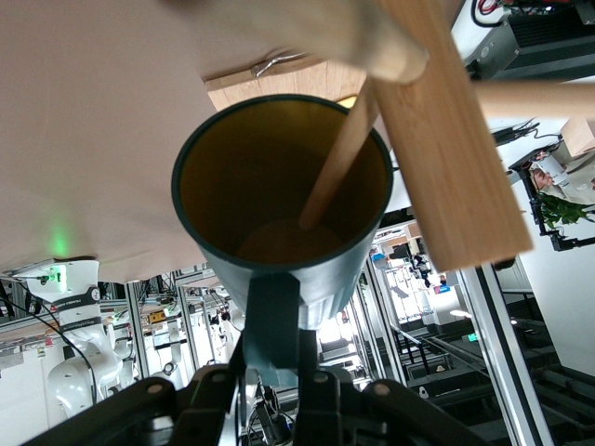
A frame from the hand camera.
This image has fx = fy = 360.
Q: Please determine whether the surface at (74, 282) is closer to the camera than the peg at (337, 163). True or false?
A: False
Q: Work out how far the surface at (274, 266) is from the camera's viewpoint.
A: Somewhere near 0.114 m.
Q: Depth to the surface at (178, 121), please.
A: Approximately 0.520 m.
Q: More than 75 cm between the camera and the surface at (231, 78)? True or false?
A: False
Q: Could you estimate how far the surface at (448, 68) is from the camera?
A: I'd say 0.117 m.
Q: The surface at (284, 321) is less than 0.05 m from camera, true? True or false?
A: False
